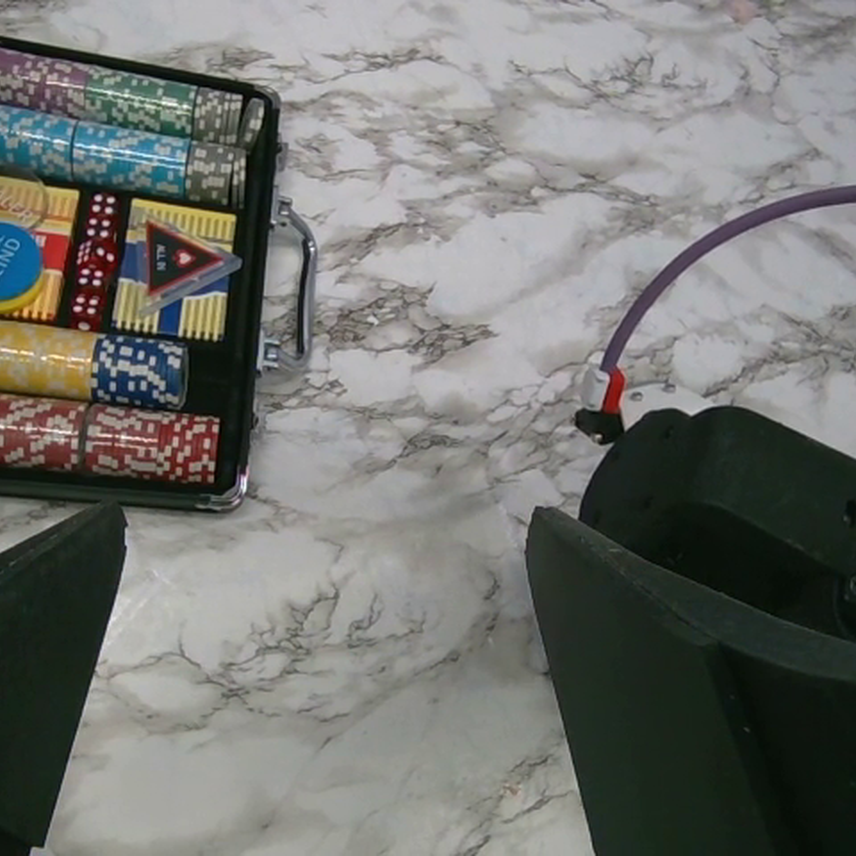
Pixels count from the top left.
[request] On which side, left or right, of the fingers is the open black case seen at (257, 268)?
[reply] left
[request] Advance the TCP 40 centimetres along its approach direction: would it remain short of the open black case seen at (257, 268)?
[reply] no
